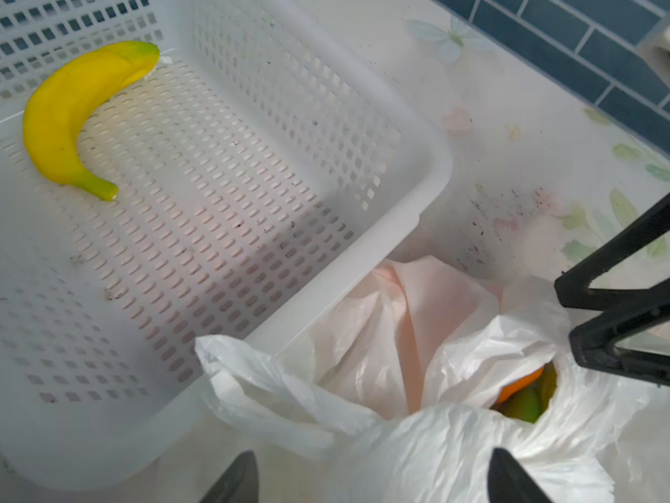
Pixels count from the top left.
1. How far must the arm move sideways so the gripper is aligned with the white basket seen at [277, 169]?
Measured left/right from the fingertips, the white basket sits 81 millimetres to the left.
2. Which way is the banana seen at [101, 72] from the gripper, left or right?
The banana seen at [101, 72] is positioned to the gripper's left.
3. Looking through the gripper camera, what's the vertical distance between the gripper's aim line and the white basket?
In the gripper frame, the vertical correction needed to align with the white basket is 5 millimetres up.
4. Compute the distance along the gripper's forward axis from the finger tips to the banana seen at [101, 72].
Only counting the approach direction, the banana seen at [101, 72] is forward of the fingertip plane by 287 millimetres.
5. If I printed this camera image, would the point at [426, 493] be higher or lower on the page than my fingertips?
In the camera image, the point at [426, 493] appears lower than the fingertips.
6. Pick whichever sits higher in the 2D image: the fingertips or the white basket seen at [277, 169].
The white basket seen at [277, 169] is higher in the 2D image.
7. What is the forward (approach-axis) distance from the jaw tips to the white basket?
In the gripper's forward direction, the gap from the tips to the white basket measures 272 millimetres.
